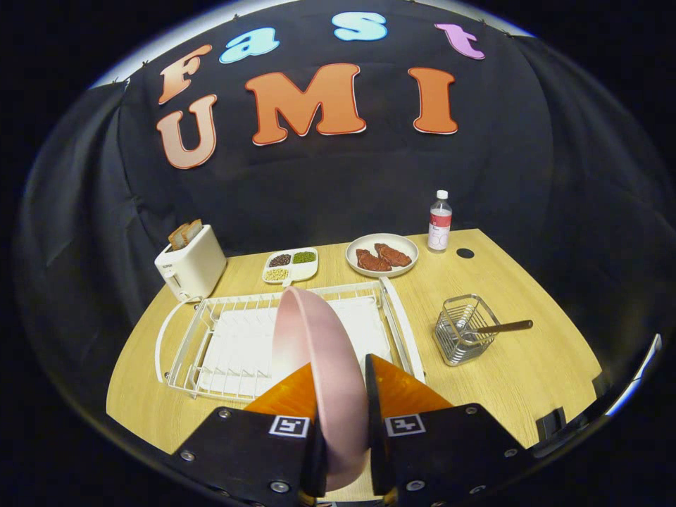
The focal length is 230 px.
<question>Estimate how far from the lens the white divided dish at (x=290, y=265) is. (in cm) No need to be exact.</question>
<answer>approx. 63 cm</answer>
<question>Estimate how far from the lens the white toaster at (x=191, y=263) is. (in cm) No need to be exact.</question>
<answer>approx. 48 cm</answer>
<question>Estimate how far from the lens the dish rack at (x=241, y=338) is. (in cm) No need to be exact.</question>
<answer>approx. 41 cm</answer>
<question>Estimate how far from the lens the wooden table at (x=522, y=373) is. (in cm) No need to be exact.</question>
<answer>approx. 24 cm</answer>
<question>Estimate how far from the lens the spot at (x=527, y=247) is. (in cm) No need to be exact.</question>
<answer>approx. 81 cm</answer>
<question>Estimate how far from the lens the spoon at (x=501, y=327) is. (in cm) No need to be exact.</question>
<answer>approx. 23 cm</answer>
